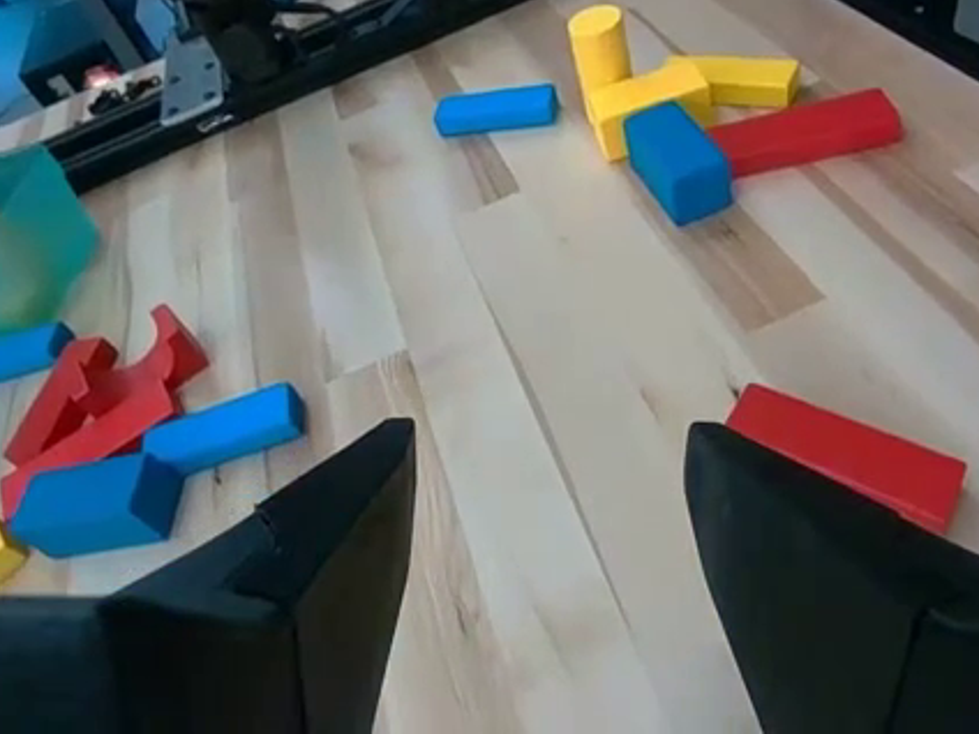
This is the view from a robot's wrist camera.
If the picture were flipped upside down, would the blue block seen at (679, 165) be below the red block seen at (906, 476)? yes
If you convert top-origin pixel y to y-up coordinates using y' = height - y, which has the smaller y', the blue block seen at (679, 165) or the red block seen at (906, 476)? the red block
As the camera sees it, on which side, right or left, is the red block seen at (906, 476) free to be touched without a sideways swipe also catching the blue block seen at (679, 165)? right
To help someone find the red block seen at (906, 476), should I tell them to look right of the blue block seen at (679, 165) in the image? yes
